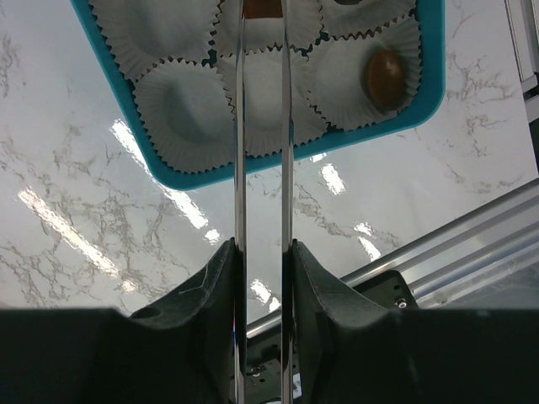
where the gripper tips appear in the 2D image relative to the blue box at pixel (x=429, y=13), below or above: Below.
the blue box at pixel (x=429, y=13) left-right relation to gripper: Right.
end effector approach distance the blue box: 0.122 metres.
